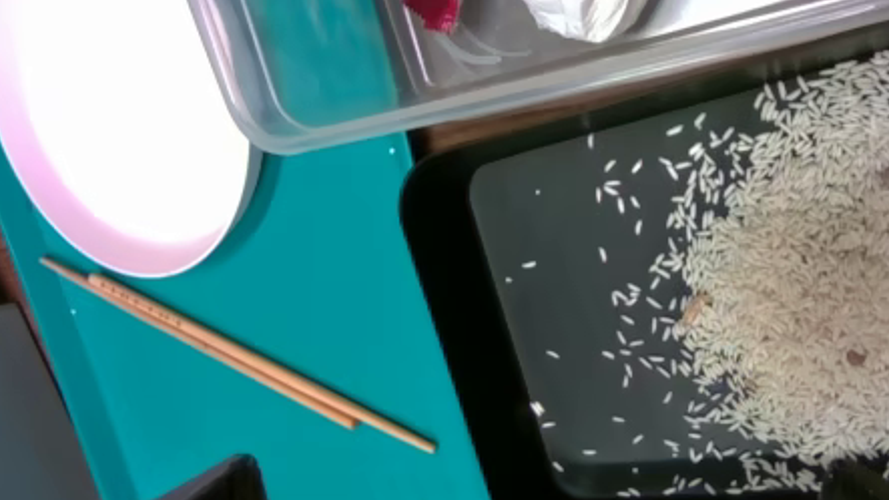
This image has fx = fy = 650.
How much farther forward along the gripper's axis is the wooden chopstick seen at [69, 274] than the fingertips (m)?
0.284m forward.
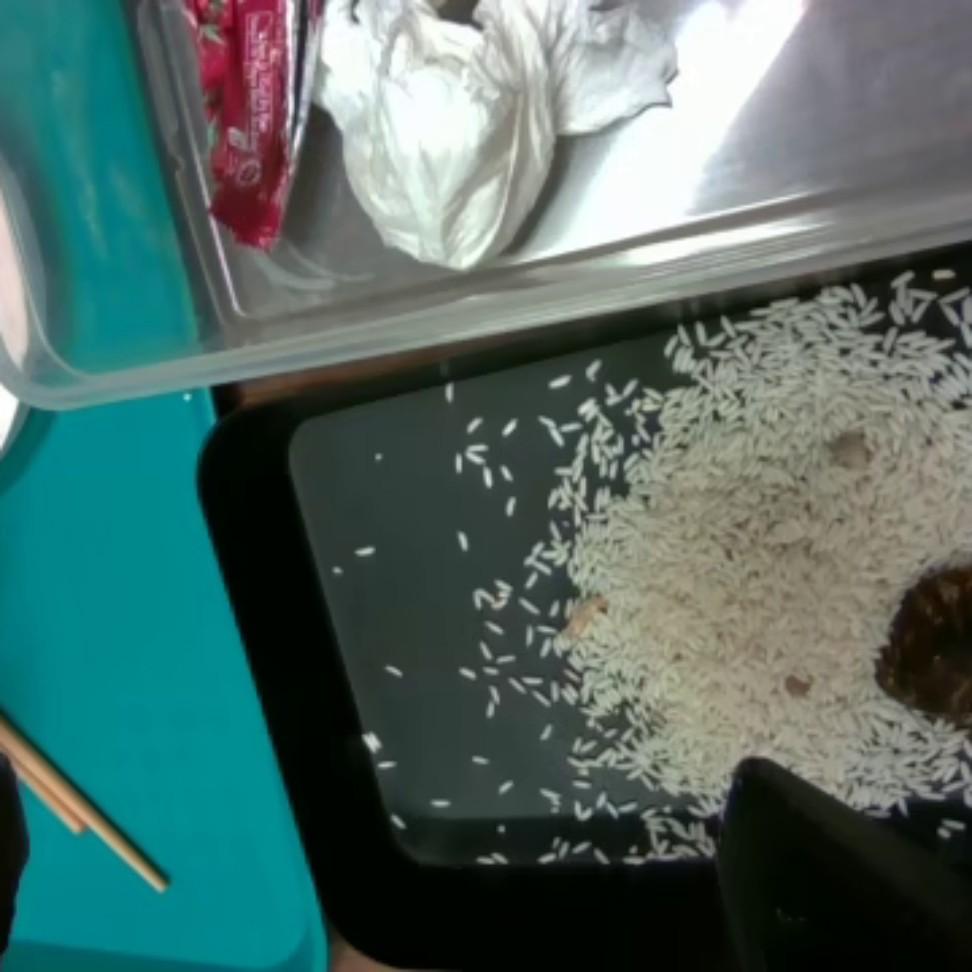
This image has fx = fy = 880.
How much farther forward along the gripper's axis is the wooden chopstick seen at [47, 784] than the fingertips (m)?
0.209m forward.
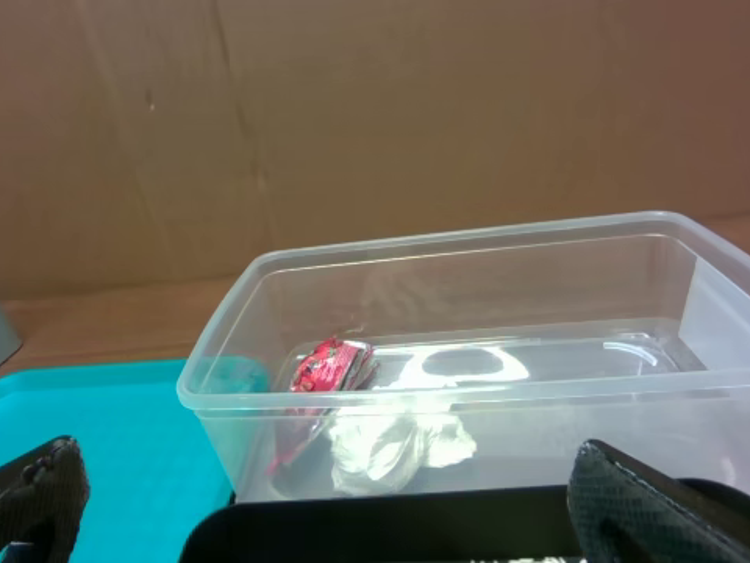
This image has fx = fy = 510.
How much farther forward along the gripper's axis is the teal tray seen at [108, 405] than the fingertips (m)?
0.284m forward.
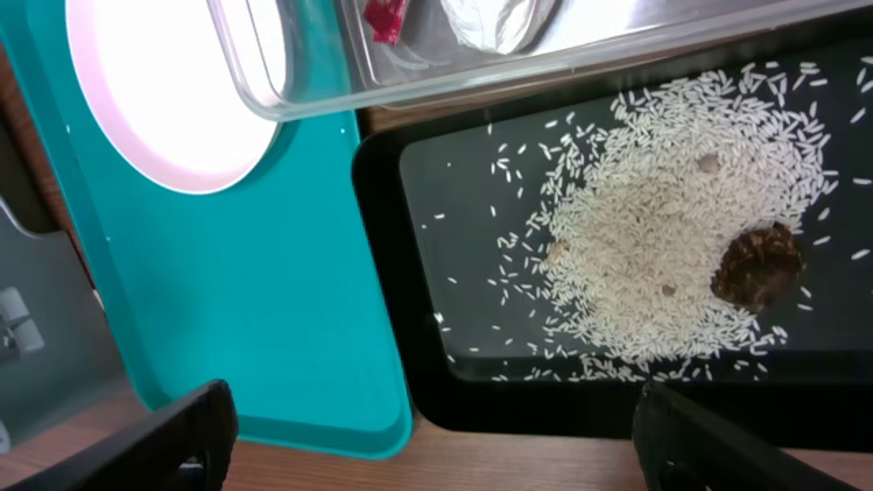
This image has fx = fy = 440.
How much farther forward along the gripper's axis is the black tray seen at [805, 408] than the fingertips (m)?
0.100m forward.
